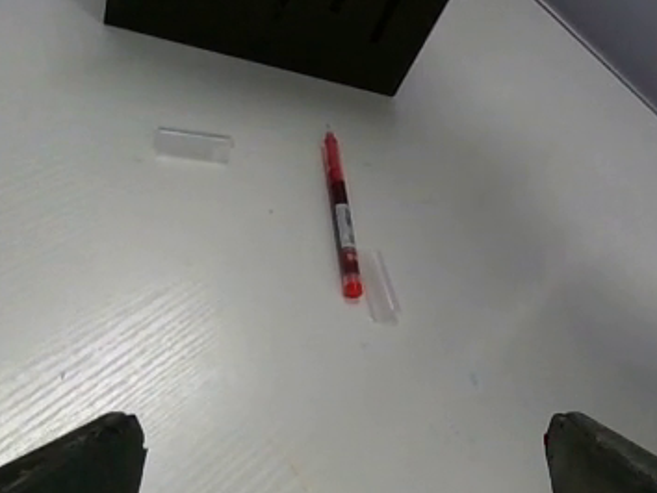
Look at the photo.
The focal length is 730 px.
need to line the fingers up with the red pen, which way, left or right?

Left

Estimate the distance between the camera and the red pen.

Roughly 41.9 centimeters

